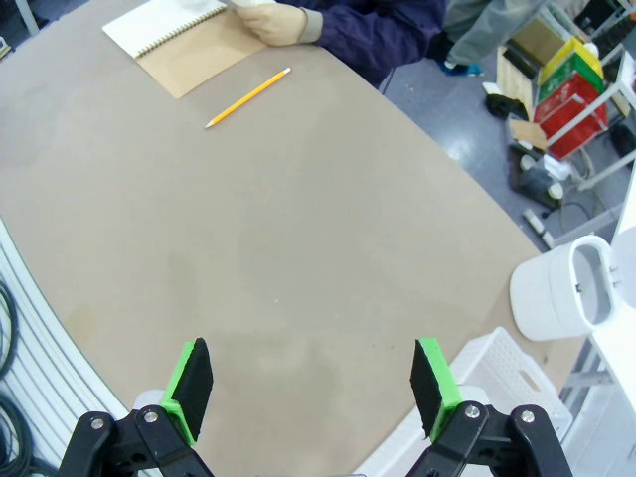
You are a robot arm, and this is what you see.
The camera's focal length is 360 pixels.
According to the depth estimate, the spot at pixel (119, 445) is 3.2 inches from the camera.
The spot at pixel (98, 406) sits 18.2 inches from the camera.
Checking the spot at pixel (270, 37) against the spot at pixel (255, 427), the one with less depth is the spot at pixel (255, 427).
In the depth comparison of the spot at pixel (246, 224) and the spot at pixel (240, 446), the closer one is the spot at pixel (240, 446).
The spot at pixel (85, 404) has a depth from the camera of 18.1 inches.
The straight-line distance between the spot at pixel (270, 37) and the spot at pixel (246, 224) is 12.9 inches.
